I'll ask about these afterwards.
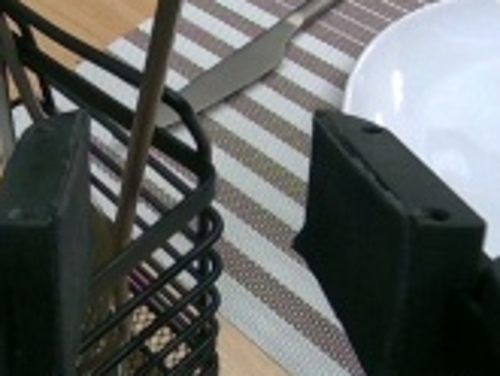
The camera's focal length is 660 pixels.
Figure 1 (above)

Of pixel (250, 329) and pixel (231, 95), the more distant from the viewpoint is pixel (231, 95).
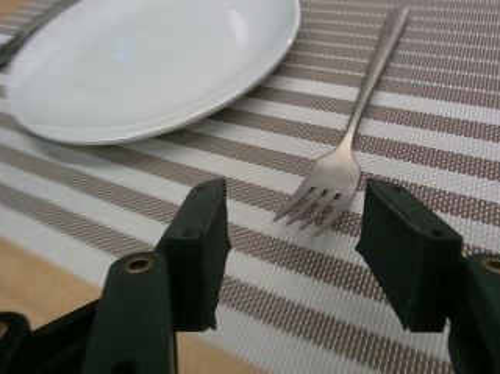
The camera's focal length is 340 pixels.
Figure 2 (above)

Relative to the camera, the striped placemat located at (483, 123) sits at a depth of 15.7 centimeters.
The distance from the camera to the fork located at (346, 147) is 16.4 centimeters.
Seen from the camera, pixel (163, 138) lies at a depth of 19.6 centimeters.
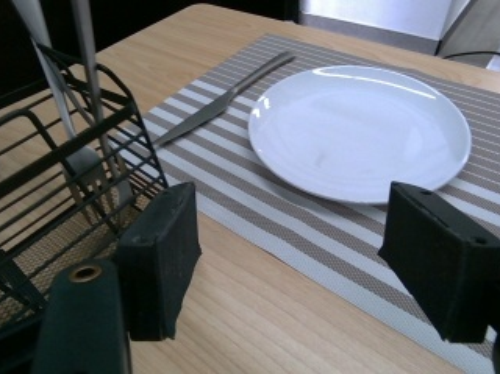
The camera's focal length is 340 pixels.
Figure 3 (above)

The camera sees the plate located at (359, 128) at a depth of 32.8 centimeters.
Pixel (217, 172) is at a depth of 31.4 centimeters.
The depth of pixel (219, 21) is 54.5 centimeters.
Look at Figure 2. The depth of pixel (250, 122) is 18.9 centimeters.
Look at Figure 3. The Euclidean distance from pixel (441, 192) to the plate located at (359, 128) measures 9.7 centimeters.
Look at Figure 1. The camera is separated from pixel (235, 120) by 31.2 centimeters.
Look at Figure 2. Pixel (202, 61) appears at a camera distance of 22.5 centimeters.
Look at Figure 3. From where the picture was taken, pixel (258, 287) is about 23.5 centimeters away.
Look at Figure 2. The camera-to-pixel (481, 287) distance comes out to 5.9 centimeters.
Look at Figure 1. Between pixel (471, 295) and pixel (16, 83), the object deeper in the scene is pixel (16, 83).
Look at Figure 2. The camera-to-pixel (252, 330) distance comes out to 12.7 centimeters.
